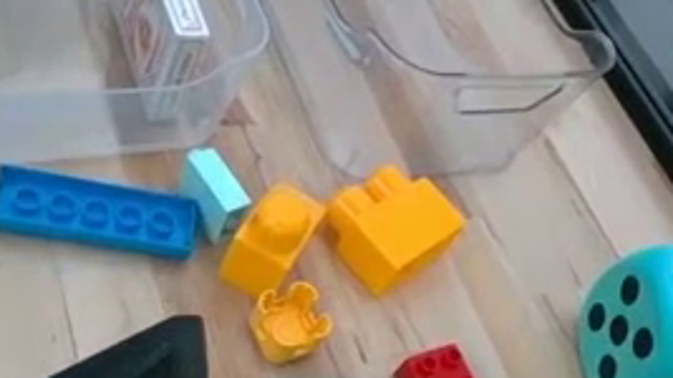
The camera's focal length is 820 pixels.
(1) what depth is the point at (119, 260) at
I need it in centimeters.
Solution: around 42.0 centimeters
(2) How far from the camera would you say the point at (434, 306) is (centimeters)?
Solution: around 47.1 centimeters
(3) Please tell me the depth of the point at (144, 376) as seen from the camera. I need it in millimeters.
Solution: around 87 millimeters
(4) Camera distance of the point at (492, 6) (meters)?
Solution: around 0.681 meters
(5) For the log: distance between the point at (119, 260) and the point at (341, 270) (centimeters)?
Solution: around 12.0 centimeters
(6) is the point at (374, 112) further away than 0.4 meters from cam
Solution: yep
